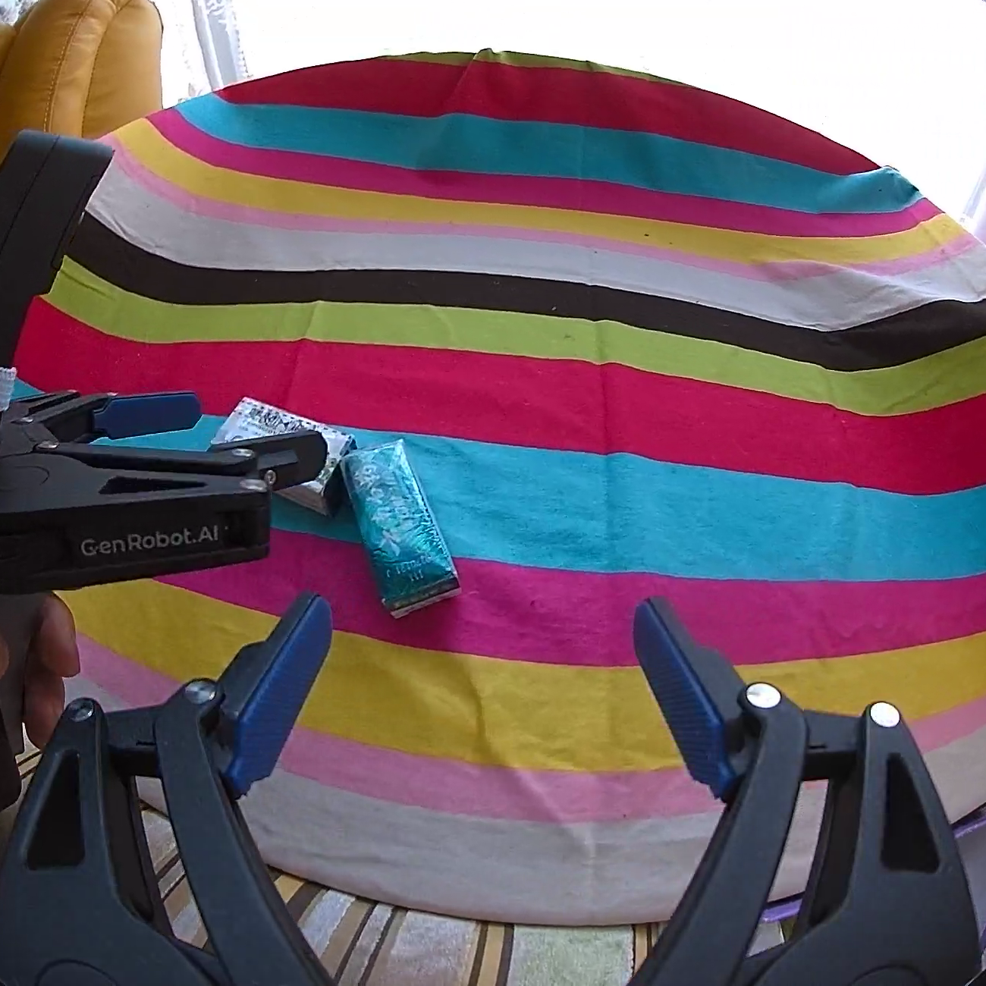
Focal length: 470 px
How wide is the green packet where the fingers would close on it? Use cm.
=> 3.0
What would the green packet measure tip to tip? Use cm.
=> 7.1
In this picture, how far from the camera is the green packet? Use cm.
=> 18.0
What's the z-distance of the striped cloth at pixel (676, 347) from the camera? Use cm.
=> 28.1
